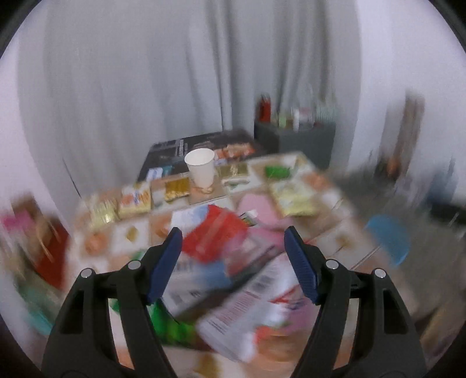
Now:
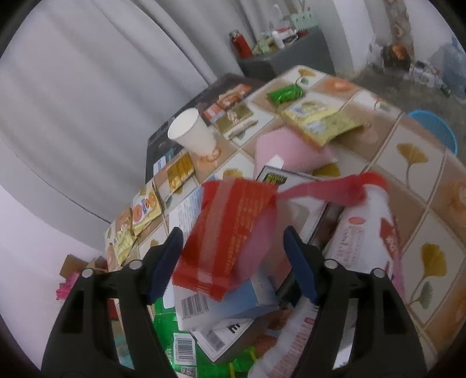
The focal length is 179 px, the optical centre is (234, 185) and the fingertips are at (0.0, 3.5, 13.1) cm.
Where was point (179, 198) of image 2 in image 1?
[170, 208]
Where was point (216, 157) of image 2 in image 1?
[209, 192]
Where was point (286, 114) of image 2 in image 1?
[272, 186]
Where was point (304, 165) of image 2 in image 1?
[268, 222]
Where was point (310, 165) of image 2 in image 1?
[272, 224]
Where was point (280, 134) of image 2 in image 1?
[261, 198]
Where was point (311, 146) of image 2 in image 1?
[277, 214]
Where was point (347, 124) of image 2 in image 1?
[307, 210]
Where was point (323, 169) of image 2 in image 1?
[279, 229]
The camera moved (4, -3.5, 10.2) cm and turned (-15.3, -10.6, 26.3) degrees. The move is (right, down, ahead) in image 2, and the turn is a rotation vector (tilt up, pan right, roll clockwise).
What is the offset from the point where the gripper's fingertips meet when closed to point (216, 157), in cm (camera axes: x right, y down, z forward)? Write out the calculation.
Match in image 1: (209, 192)
Lens distortion: small
Without the rotation = (209, 192) rotated by (15.3, 10.6, -26.3) degrees = (236, 148)
Disparity in x = 236 − 216 = 20 px
Pixels from centre = 236 − 234 = 2 px
Depth = (focal length × move right − pixels from centre × move ahead) / disparity = (179 × 4 − 2 × 10.2) / 20 = (716 − 20.4) / 20 = 695.6 / 20 = 34.8 cm
Right of the camera ≈ -3.6 cm
Down from the camera ≈ -5.6 cm
Offset = (right, down, depth) − fingertips = (-3.6, -5.6, 34.8) − (0.0, 3.5, 13.1) = (-3.6, -9.1, 21.7) cm
Would the fingertips close on that exact spot? no
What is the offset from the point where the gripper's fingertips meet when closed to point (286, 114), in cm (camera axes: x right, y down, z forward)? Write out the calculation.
Match in image 1: (272, 186)
Lens distortion: small
Without the rotation = (272, 186) rotated by (15.3, 10.6, -26.3) degrees = (295, 110)
Disparity in x = 295 − 286 = 9 px, too small to triangulate
Estimated depth ≈ 23.4 cm
Right of the camera ≈ 7.4 cm
Down from the camera ≈ -10.2 cm
Offset = (right, down, depth) − fingertips = (7.4, -10.2, 23.4) − (0.0, 3.5, 13.1) = (7.4, -13.7, 10.3) cm
Would the fingertips close on that exact spot? no
